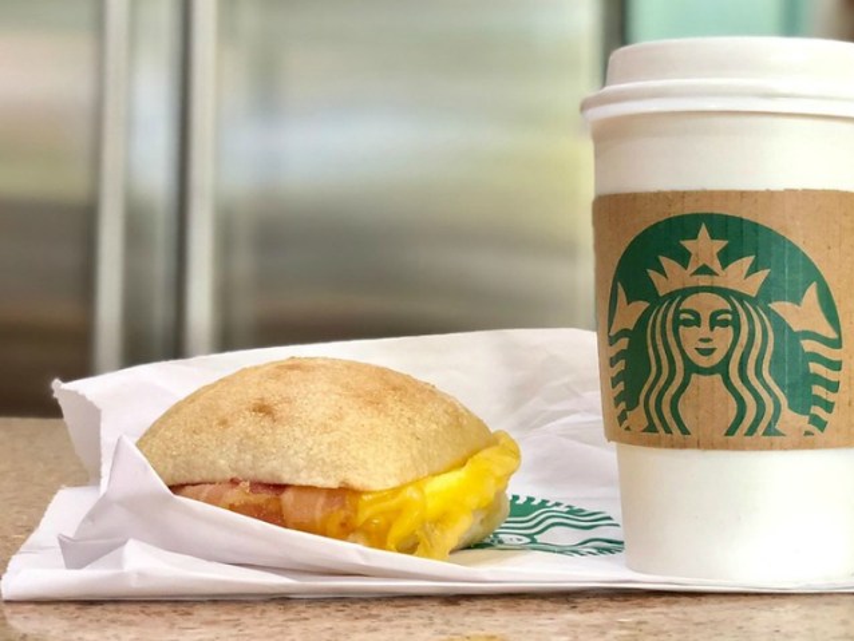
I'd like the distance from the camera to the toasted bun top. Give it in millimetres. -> Roughly 594mm from the viewpoint.
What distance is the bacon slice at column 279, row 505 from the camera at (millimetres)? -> Close to 592mm.
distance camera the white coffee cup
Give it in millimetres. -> The camera is 570mm from the white coffee cup.
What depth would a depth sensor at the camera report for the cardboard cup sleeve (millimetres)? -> Estimated at 561mm.
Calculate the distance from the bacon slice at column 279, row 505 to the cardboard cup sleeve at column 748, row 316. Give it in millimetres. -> 141mm or so.
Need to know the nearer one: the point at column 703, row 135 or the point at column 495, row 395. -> The closer one is the point at column 703, row 135.
